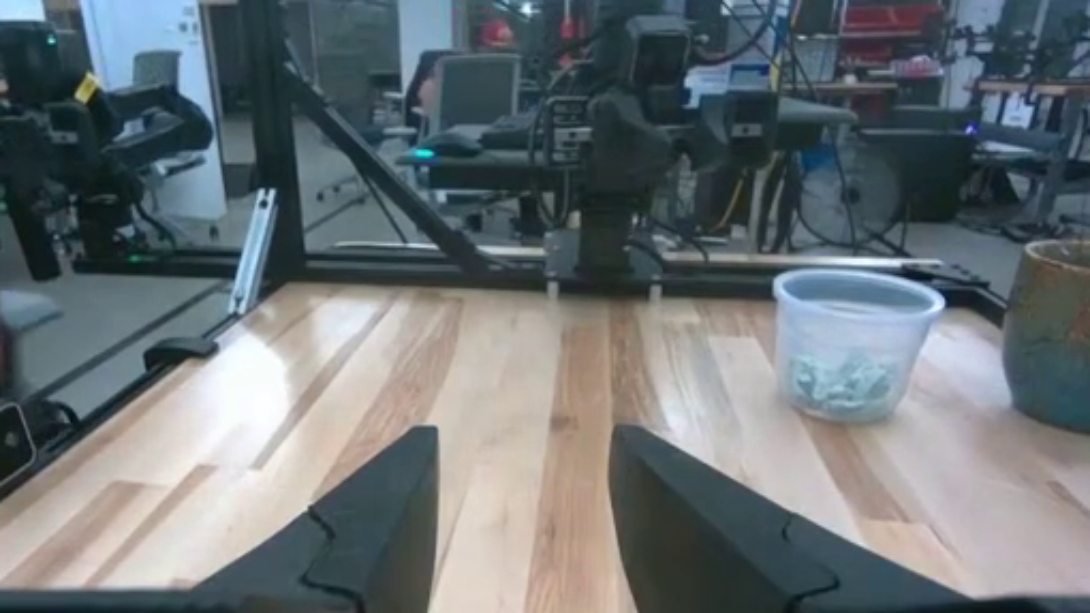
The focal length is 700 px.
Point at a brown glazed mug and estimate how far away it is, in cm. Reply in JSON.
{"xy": [1071, 325], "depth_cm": 44.1}
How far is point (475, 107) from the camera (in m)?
3.13
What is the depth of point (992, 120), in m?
3.58
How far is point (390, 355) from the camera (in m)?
0.61
